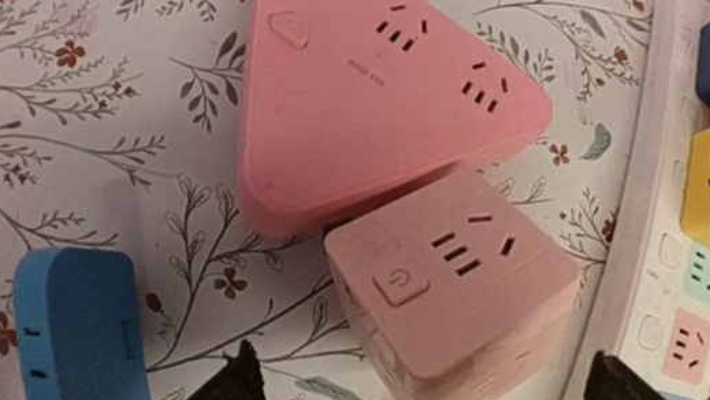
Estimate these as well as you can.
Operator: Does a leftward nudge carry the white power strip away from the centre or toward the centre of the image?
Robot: toward the centre
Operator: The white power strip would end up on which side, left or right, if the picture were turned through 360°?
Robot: right
